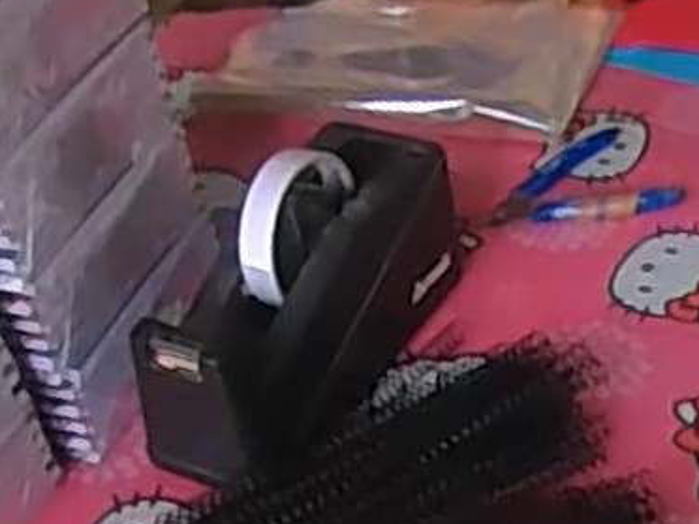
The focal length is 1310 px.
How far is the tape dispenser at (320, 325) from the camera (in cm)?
67.0
